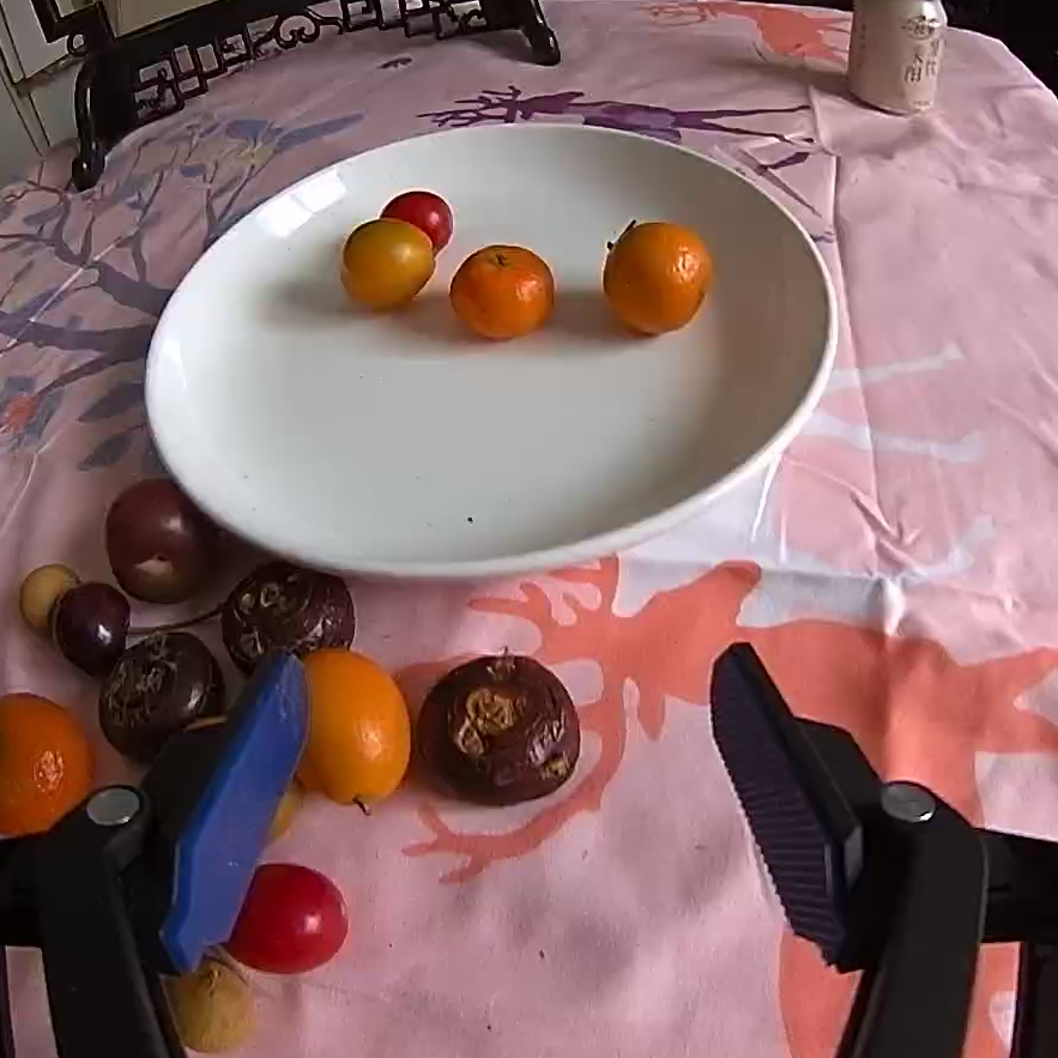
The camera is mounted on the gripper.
Q: Could you estimate how far the white plate is from the camera? Roughly is fine.
A: about 25 centimetres
Q: Could you tell me whether the small orange fruit @ <660, 263> would fit into a gap 2 centimetres wide? Return a boolean.
A: false
Q: The red tomato @ <288, 927> and the small orange fruit @ <660, 263>: which one is nearer to the camera?
A: the red tomato
Q: Q: distance between the white plate @ <355, 441> and the drink can @ <900, 19>? Roughly is fine.
A: about 42 centimetres
